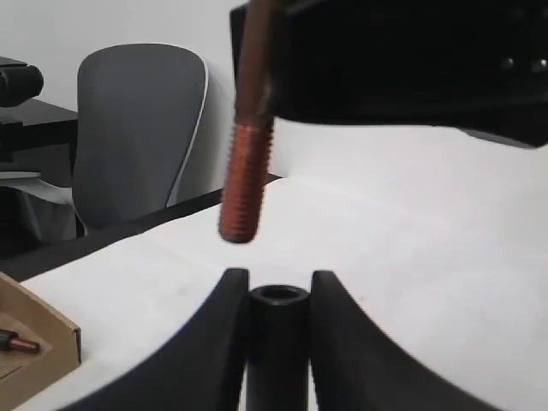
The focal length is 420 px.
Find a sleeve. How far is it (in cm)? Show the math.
Position in the image: (278, 335)
Opposite edges: (248, 347), (307, 348)
Size in the image = √((307 − 248)² + (348 − 347)²) = 59 px
Physical size ≈ 1.5 cm
Depth = focal length × physical size ÷ size in the image = 420 × 1.5 ÷ 59 = 10.7 cm
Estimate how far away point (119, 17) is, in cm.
115.2
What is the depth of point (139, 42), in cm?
113.1
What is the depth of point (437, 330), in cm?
48.0
